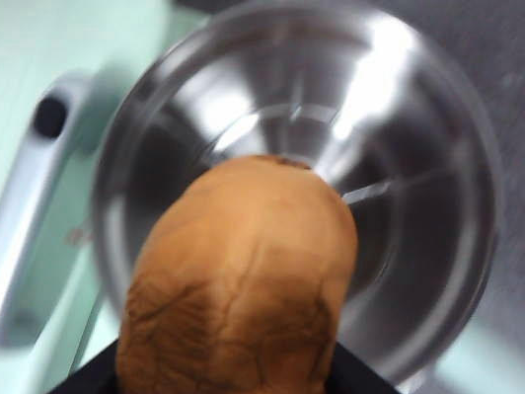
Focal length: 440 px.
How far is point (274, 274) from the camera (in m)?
0.084
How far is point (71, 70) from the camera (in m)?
0.239
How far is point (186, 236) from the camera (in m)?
0.089
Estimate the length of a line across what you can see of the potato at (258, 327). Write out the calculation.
Actual span ≈ 4.4 cm
Edge pixels: (127, 298), (335, 345)
Apparent span = sqrt((335 - 127)^2 + (345 - 298)^2) = 213 px
